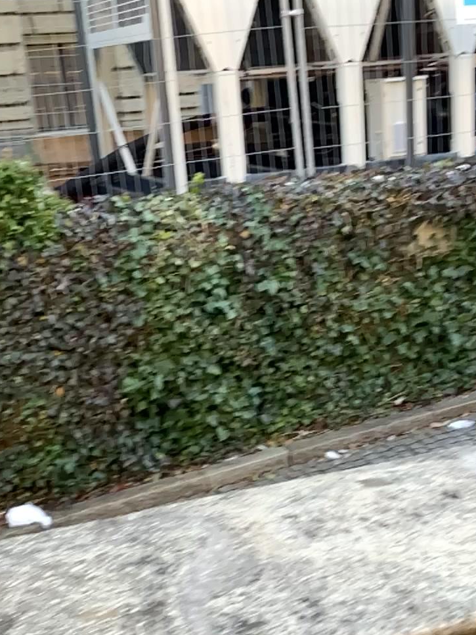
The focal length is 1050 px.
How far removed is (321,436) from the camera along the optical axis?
1.65m

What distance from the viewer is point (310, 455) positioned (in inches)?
60.6

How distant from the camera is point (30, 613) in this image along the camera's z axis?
3.53ft

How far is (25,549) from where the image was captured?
4.03 ft

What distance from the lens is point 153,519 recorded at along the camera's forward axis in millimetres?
1305
